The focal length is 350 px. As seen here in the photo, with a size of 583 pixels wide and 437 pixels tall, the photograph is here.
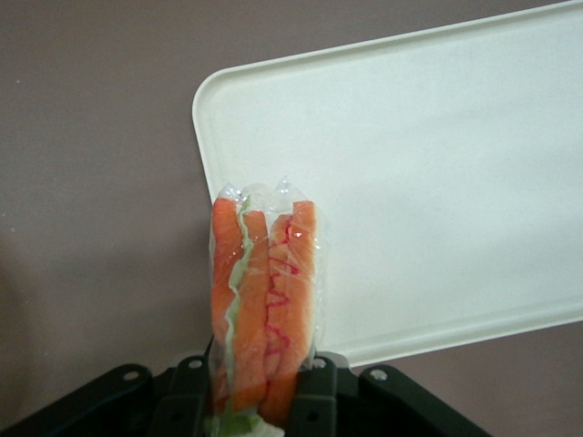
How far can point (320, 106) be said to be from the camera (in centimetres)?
29.2

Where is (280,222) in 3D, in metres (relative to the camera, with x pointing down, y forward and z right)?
(0.000, 0.158, -0.006)

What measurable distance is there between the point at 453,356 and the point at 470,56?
265mm

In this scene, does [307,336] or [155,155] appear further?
[155,155]

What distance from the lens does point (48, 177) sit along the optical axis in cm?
29.5

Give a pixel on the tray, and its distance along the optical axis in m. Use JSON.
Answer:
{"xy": [437, 163], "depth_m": 0.301}

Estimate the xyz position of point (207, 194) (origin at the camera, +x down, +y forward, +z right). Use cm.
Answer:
(-2.5, 30.1, -7.4)

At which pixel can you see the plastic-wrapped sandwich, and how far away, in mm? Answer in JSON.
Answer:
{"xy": [263, 300], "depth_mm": 124}

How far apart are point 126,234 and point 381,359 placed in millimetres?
251

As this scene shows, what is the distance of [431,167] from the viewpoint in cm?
30.2

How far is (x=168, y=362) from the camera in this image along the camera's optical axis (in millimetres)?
322

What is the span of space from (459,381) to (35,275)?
0.396 metres

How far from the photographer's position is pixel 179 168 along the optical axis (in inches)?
11.72

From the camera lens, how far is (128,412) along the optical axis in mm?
102

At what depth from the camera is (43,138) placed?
0.954ft

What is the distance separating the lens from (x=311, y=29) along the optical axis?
28.6 cm

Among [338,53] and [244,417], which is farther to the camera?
[338,53]

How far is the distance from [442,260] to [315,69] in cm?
19.7
